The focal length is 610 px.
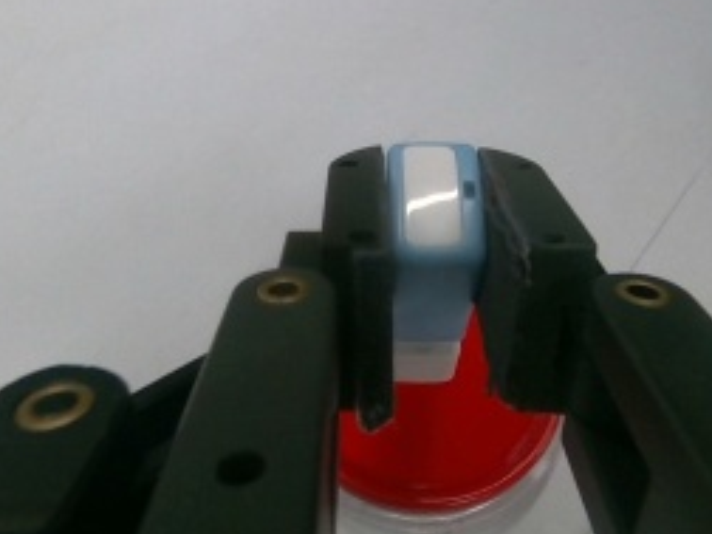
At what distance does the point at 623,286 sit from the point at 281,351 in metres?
0.04

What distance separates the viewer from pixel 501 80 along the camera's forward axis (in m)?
0.23

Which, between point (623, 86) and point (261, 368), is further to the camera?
point (623, 86)

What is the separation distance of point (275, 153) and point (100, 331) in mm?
81

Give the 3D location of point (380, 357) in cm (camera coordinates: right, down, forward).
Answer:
(0.4, 1.3, 8.9)

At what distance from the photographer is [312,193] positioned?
0.666 feet

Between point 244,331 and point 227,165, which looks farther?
point 227,165

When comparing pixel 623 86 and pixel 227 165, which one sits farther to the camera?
pixel 623 86

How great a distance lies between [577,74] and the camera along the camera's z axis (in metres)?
0.23

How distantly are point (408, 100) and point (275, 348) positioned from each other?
17.5 centimetres

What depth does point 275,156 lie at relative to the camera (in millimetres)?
211

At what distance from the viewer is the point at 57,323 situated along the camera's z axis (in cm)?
17.8

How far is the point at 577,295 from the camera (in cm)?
8.4

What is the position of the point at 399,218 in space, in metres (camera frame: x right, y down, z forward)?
(0.007, -0.008, 0.101)

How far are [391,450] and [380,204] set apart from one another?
0.07 m

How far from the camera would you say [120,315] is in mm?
179

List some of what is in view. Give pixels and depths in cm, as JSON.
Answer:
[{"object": "blue-white cap", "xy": [433, 213], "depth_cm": 10.1}]

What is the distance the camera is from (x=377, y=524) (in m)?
0.15
